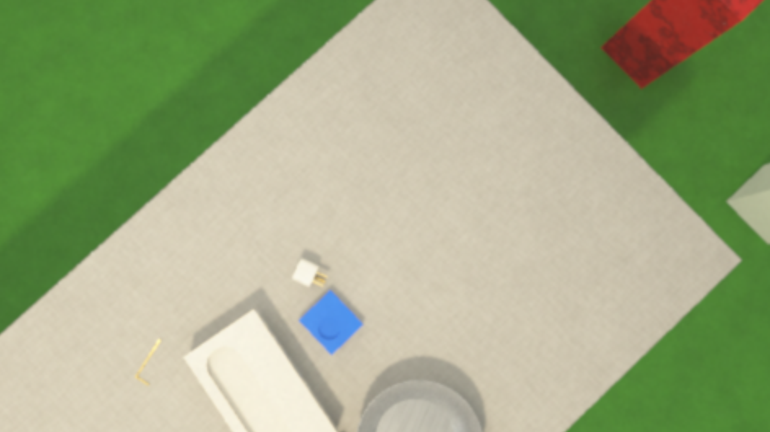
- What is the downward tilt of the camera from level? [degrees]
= 80
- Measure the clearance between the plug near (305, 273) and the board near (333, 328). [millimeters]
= 10
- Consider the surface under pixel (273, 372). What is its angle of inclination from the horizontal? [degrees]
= 0
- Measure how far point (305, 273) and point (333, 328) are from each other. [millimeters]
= 85
